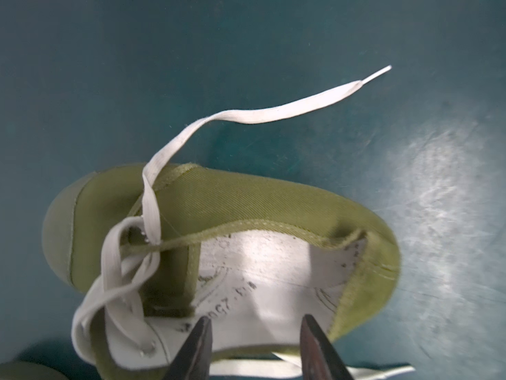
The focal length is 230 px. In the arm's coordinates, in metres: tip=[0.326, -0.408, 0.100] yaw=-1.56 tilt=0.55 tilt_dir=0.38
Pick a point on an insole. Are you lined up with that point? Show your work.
Insole: at (269, 279)
Where the gripper would land: (275, 286)
Offset right in the image ≈ -0.004 m
Offset up in the image ≈ 0.004 m
Image right, in the arm's axes = (cos(yaw), sin(yaw)) = (cos(-1.56), sin(-1.56)) = (0.011, -1.000)
Image up, in the arm's axes = (-sin(yaw), cos(yaw)) = (1.000, 0.011)
Move = offset right × image right + offset up × image up = -0.004 × (0.011, -1.000) + 0.004 × (1.000, 0.011) = (0.004, 0.004) m
Goal = tip + move = (0.326, -0.408) + (0.004, 0.004) = (0.330, -0.404) m
Distance to move = √(0.004² + 0.004²) = 0.006 m
Lined up (within 0.02 m)? 0.006 < 0.02, so yes
